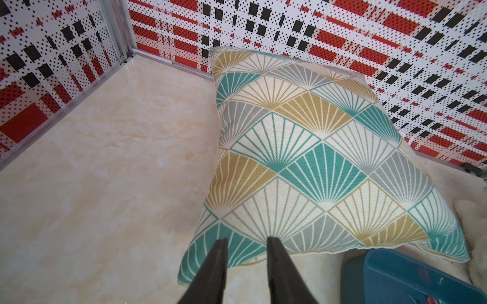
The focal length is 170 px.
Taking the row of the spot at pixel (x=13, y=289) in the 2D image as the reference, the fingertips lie above it.
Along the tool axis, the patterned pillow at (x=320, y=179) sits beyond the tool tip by 10.6 centimeters.
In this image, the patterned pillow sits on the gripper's right.
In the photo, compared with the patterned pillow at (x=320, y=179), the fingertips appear lower.
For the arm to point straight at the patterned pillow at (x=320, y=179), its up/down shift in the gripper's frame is 3.4 centimeters down.
